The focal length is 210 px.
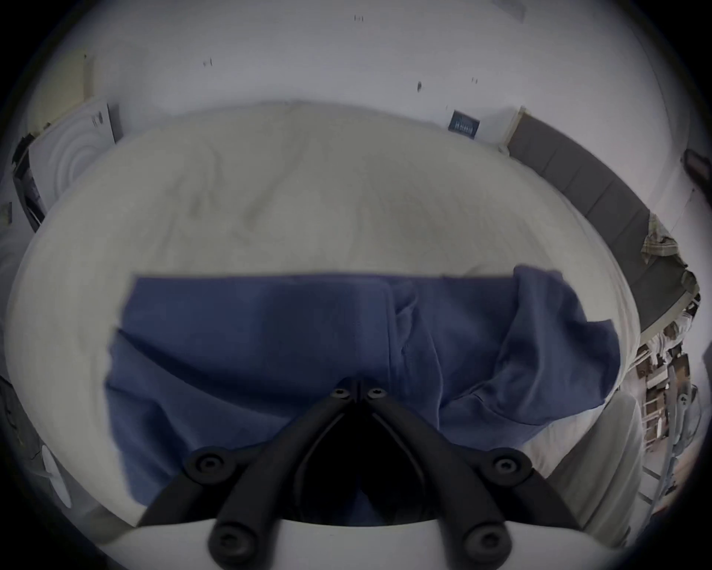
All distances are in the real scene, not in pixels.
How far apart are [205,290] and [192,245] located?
6.2 cm

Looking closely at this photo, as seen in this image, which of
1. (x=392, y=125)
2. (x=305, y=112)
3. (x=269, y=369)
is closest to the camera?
(x=269, y=369)

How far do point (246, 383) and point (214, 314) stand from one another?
0.050 meters

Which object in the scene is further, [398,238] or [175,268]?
[398,238]

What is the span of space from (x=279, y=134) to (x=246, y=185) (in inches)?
8.16

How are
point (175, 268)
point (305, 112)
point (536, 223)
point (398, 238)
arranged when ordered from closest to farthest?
point (175, 268) < point (398, 238) < point (536, 223) < point (305, 112)

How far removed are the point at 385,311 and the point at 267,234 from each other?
0.121 meters

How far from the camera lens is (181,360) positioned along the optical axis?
10.0cm

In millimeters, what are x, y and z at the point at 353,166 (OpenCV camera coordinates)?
(-5, -174, 277)

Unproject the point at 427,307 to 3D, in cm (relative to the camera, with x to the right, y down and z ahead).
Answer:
(5.4, 1.7, 15.6)

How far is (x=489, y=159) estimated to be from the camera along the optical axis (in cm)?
54.6

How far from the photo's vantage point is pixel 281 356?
118mm

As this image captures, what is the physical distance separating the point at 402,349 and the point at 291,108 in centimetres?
75.1

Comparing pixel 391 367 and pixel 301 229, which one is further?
pixel 301 229

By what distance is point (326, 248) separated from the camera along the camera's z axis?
0.589 ft

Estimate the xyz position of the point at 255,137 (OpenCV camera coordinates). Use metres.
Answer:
(-0.188, -0.277, 0.301)

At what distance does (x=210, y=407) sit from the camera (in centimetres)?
9.0

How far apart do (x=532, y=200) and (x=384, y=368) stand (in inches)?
24.28

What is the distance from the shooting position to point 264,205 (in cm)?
19.4

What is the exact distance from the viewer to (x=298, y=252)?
0.561ft

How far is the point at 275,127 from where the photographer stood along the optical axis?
1.140 feet

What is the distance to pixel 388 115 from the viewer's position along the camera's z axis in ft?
2.092
